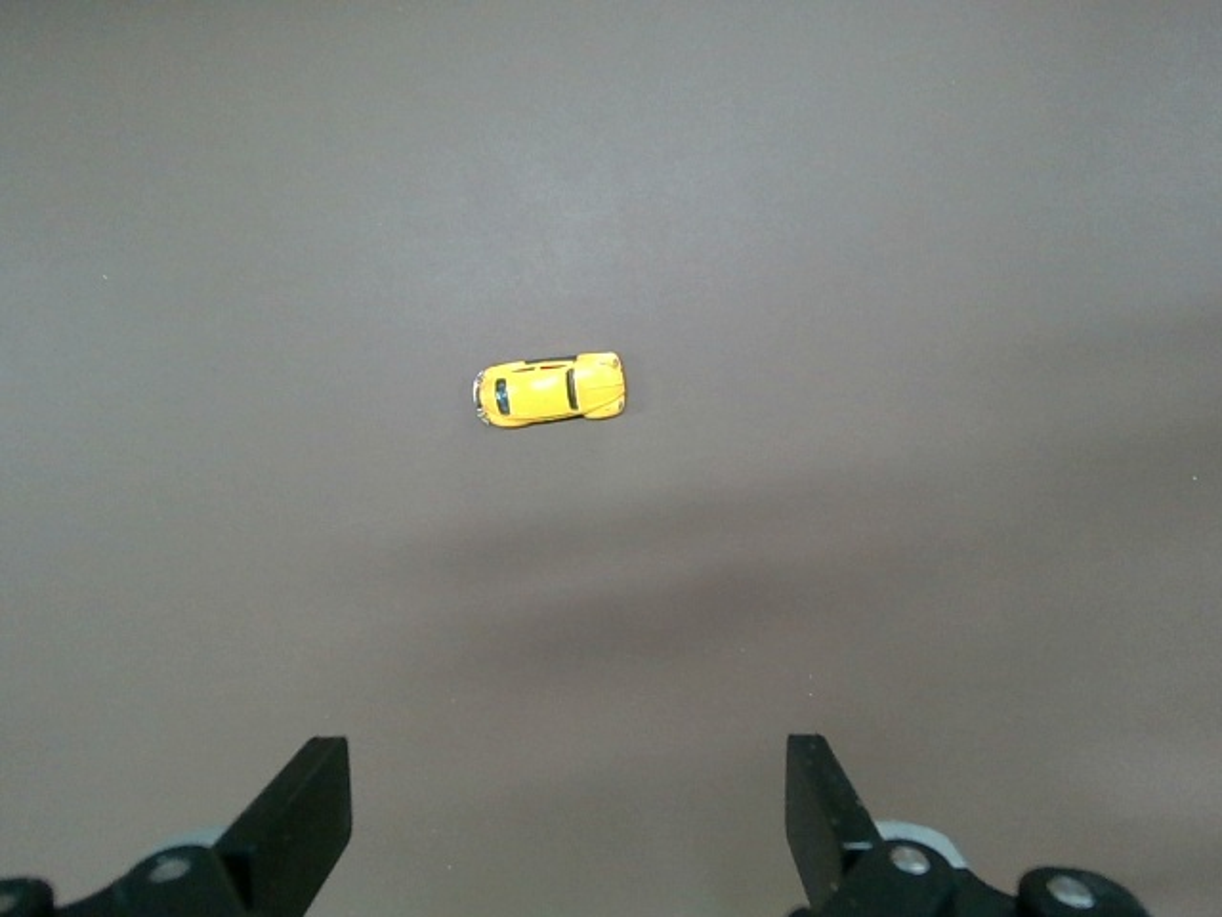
Edge to edge, the yellow beetle car spans four centimetres.
A ruler laid along the yellow beetle car would read about eleven centimetres.
